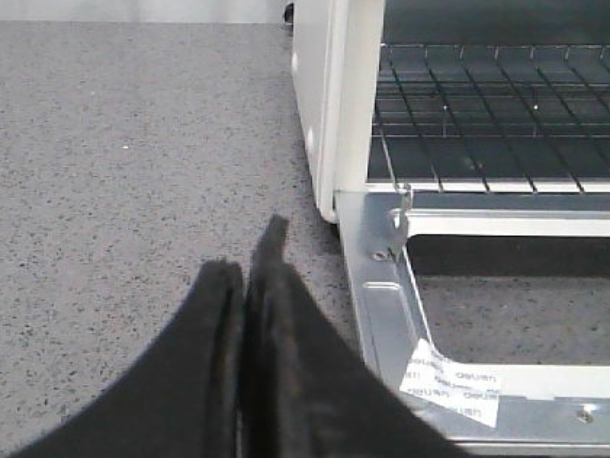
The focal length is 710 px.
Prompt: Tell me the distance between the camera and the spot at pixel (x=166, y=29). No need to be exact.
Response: 0.72 m

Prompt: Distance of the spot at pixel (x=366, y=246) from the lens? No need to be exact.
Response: 0.37 m

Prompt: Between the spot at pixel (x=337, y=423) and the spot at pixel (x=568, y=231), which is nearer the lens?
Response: the spot at pixel (x=337, y=423)

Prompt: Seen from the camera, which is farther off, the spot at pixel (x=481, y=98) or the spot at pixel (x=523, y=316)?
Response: the spot at pixel (x=481, y=98)

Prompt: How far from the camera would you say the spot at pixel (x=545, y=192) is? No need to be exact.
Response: 0.42 m

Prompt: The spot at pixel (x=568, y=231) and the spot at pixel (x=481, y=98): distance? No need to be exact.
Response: 0.20 m

